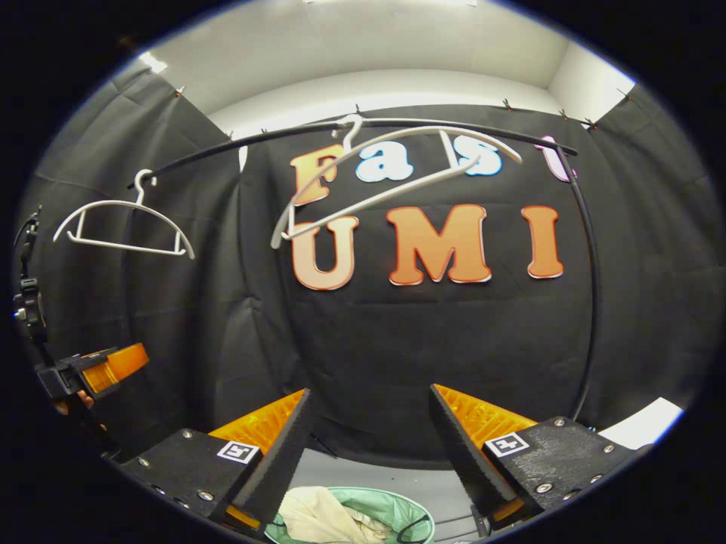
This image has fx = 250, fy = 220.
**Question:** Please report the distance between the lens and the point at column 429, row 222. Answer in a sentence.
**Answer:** From the lens, the point at column 429, row 222 is about 0.911 meters away.

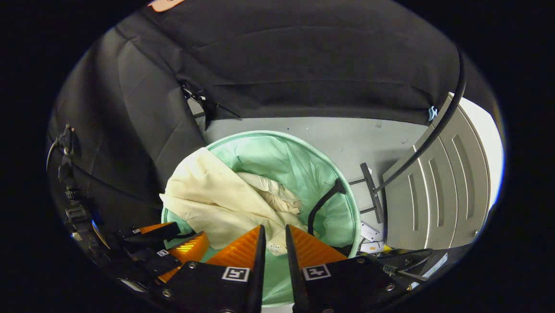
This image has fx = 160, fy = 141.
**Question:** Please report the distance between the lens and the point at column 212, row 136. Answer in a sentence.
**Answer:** From the lens, the point at column 212, row 136 is about 1.057 meters away.

